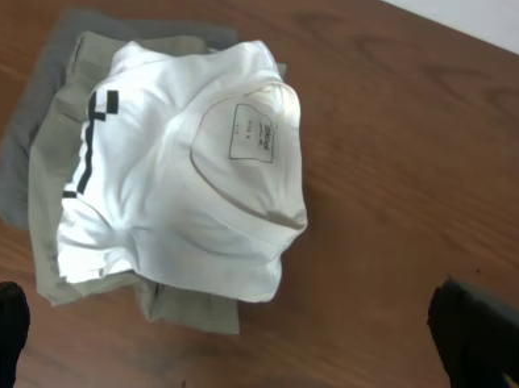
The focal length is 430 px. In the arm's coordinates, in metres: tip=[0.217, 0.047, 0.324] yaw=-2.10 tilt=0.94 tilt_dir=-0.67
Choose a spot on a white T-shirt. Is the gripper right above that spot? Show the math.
White T-shirt: at (185, 212)
Going straight down, the gripper lands at: (158, 353)
Error right in the image ≈ 0.009 m
Error up in the image ≈ 0.105 m
Image right, in the arm's axes = (cos(yaw), sin(yaw)) = (cos(-2.10), sin(-2.10)) = (-0.505, -0.863)
Image up, in the arm's axes = (-sin(yaw), cos(yaw)) = (0.863, -0.505)
Move = error right × image right + error up × image up = 0.009 × (-0.505, -0.863) + 0.105 × (0.863, -0.505) = (0.086, -0.061) m
New position = tip + move = (0.217, 0.047) + (0.086, -0.061) = (0.303, -0.014) m
Length of the move = √(0.086² + (-0.061)²) = 0.105 m
Lined up (within 0.02 m)? 0.105 ≥ 0.02, so no
